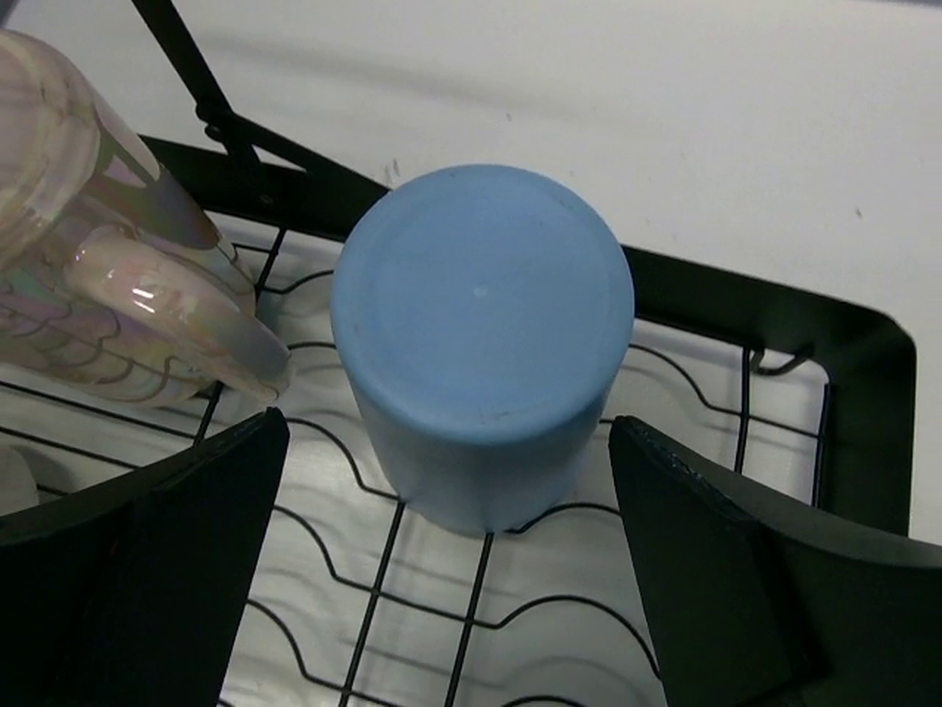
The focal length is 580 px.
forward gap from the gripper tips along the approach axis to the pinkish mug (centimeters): 3
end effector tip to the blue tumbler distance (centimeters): 4
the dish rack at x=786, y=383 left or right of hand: right
